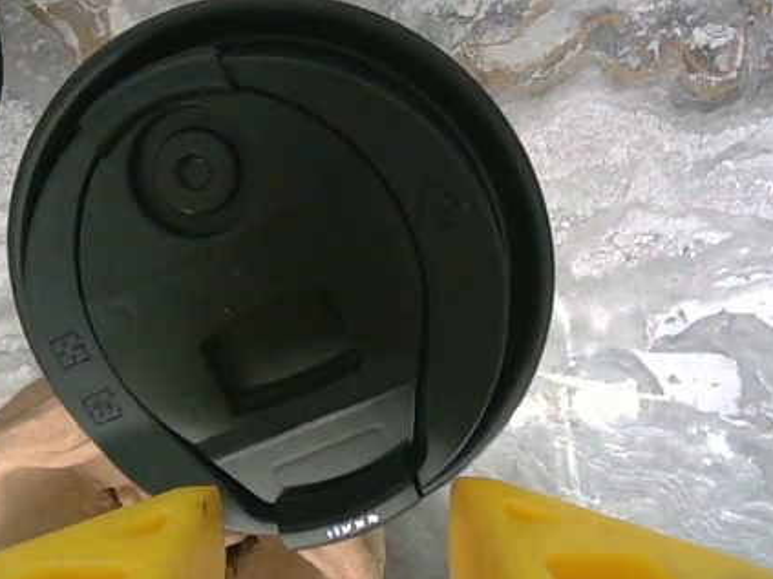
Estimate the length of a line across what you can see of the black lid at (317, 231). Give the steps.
True size ≈ 7.8 cm
Edge pixels: (77, 419), (488, 99)
Apparent size = √((488 − 77)² + (419 − 99)²) = 521 px
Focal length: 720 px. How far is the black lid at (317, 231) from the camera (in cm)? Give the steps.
Distance from the camera = focal length × true size / apparent size = 720 × 7.8 / 521 = 10.8 cm
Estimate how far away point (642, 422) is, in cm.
23.2
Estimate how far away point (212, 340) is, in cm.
10.5
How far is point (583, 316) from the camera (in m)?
0.23
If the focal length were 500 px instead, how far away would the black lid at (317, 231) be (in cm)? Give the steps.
Distance from the camera = focal length × true size / apparent size = 500 × 7.8 / 521 = 7.5 cm
